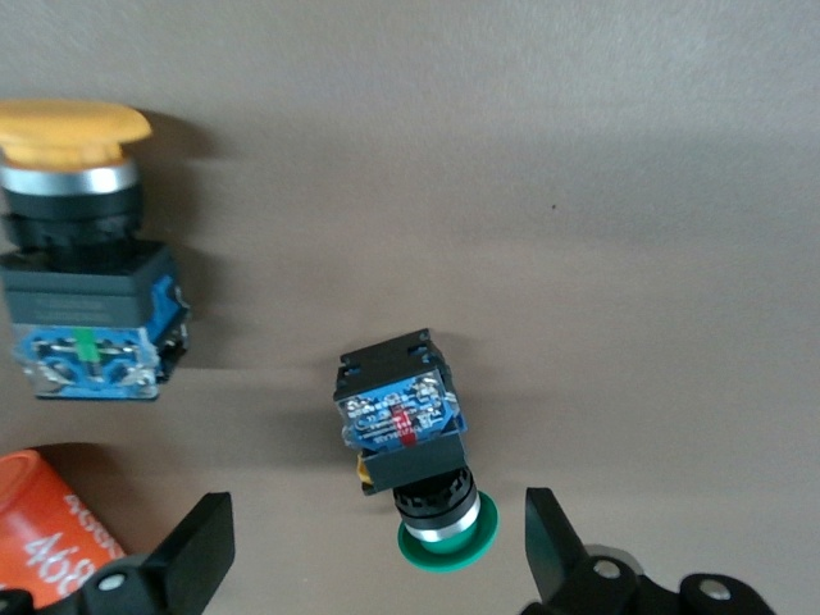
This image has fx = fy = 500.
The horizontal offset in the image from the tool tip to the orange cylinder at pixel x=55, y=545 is 4 in to the left.
